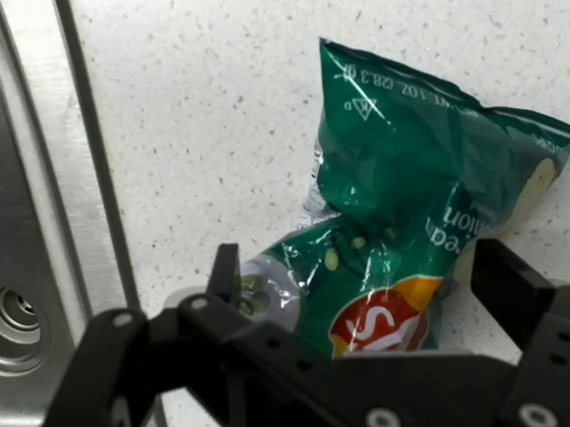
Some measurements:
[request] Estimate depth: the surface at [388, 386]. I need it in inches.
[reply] Depth: 3.4 in.
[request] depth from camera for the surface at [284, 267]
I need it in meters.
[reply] Around 0.163 m.
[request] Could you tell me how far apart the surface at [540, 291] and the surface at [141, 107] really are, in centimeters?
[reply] It comes to 18.4 cm.
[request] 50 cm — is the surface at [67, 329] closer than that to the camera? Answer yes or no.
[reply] yes
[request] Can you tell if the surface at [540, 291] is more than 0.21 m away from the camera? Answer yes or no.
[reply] no
